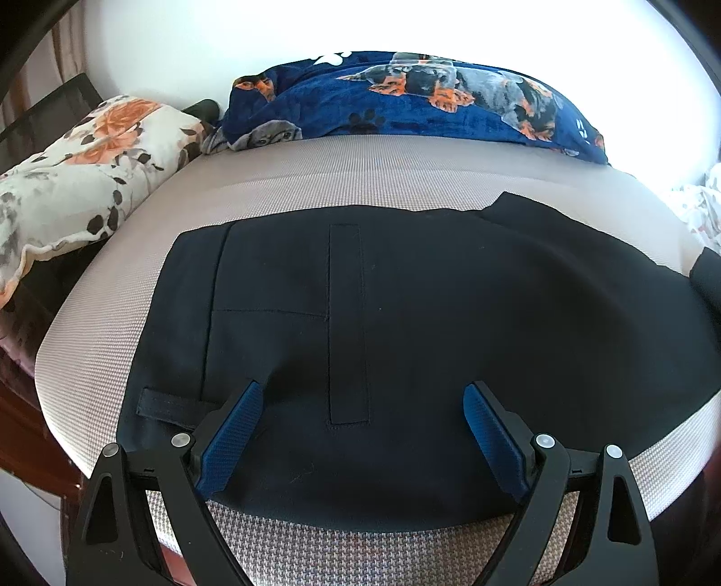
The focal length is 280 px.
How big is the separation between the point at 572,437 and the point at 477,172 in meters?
0.324

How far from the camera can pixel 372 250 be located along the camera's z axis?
0.511 feet

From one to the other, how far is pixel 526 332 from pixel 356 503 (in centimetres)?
11.4

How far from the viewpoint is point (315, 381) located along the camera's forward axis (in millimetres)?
116

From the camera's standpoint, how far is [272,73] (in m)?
0.395

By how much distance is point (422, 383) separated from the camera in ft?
0.376

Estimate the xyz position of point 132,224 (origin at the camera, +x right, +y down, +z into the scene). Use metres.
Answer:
(-0.336, -0.118, 0.290)

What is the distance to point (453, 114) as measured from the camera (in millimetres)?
379

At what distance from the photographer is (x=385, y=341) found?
126 millimetres

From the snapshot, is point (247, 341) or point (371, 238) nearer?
point (247, 341)

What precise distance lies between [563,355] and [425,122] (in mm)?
440

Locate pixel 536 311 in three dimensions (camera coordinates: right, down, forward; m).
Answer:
(0.097, 0.004, 0.132)

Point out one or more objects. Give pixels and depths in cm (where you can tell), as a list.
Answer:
- beige woven mattress [316, 180]: 29.8 cm
- dark blue dog-print blanket [428, 104]: 37.3 cm
- floral pillow [81, 180]

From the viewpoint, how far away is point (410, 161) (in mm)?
330

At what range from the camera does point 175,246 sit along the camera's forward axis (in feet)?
0.509

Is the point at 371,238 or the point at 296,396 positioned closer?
the point at 296,396

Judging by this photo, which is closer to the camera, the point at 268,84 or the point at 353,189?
the point at 353,189

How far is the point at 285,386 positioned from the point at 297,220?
4.06 inches
